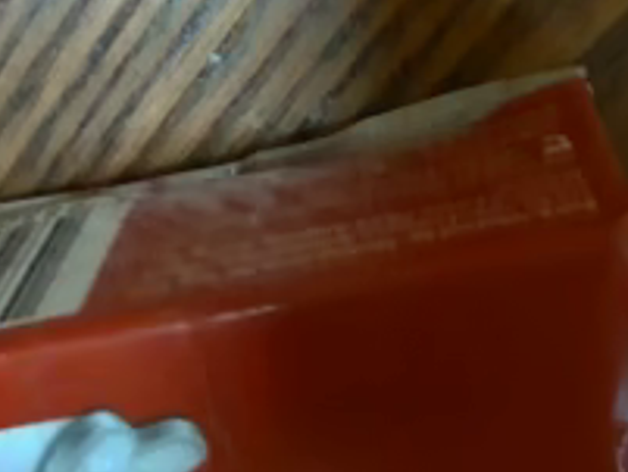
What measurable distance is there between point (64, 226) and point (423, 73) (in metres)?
0.033

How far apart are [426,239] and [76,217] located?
35 mm

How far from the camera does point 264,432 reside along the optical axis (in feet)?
0.219

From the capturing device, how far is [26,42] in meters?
0.088

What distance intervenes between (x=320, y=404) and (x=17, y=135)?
0.140 feet

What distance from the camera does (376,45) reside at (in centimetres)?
8.6

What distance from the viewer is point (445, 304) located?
0.062m

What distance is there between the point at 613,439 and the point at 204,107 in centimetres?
4.5

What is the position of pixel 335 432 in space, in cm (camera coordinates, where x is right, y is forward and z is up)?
(0.2, 6.6, -1.3)

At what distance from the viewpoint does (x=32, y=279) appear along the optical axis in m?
0.075

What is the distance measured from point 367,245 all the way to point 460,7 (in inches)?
1.12

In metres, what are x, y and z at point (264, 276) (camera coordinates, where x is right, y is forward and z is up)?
(-0.003, 0.065, -0.003)

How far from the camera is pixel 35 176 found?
0.094m

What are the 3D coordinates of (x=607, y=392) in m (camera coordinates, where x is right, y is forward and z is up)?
(0.019, 0.064, -0.010)

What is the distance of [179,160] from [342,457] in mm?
36

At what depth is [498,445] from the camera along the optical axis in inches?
2.60

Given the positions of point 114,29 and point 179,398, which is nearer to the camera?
point 179,398

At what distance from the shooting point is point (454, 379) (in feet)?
0.210

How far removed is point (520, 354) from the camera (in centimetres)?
6.3

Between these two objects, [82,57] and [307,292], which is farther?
[82,57]

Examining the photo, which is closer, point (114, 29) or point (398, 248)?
point (398, 248)
